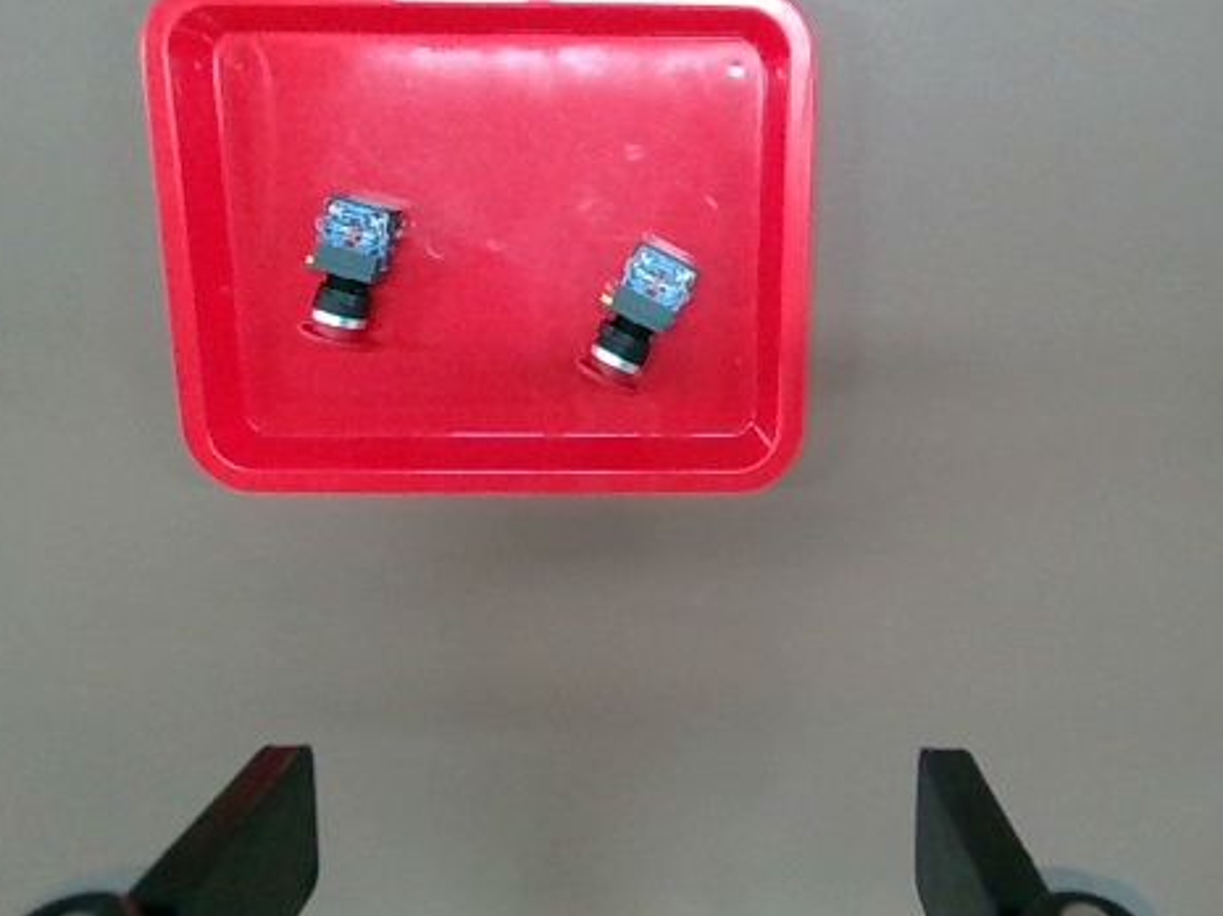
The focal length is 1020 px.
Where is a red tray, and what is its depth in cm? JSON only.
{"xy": [551, 122], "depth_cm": 53.6}
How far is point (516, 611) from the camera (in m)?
0.601
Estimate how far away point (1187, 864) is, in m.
0.656
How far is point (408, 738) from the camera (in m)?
0.617
